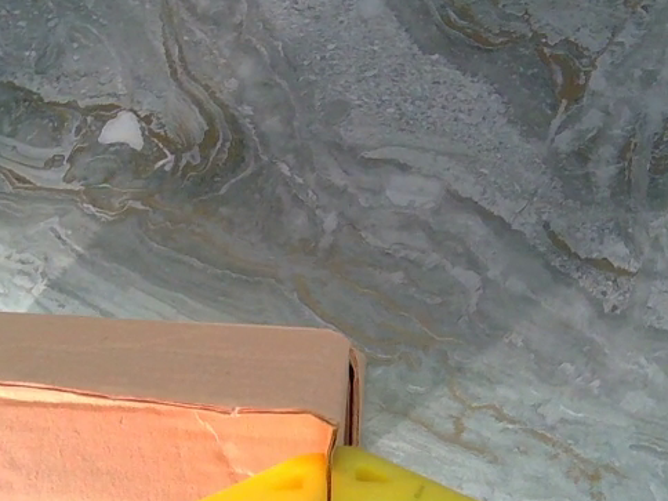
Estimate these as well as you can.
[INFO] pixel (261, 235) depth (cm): 22.8
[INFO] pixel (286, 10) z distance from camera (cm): 25.7
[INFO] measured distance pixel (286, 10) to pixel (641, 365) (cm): 21.6
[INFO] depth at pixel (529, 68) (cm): 24.2
